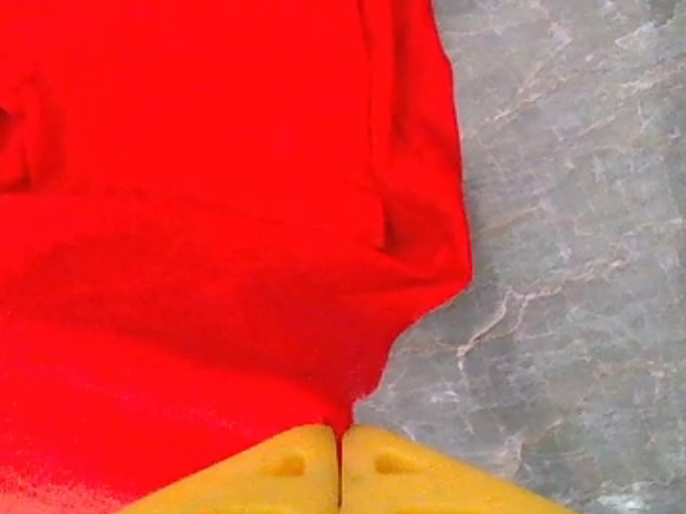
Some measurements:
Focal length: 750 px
Any idea how far the spot at pixel (300, 14) is from the spot at pixel (625, 121)?
A. 82 millimetres
B. 165 millimetres
B
What is the distance between the camera and the spot at pixel (60, 54)?
A. 376 millimetres
B. 559 millimetres
A
How far off is the spot at pixel (300, 14) from whoever took this picture?
A. 162 millimetres
B. 34 millimetres
C. 74 millimetres
D. 354 millimetres
D
Straight-line distance, the spot at pixel (339, 71) to the spot at pixel (60, 54)?
A. 146 millimetres
B. 68 millimetres
C. 31 millimetres
D. 14 millimetres
A
distance camera the spot at pixel (339, 71)
A. 93 millimetres
B. 48 millimetres
C. 354 millimetres
D. 181 millimetres
C
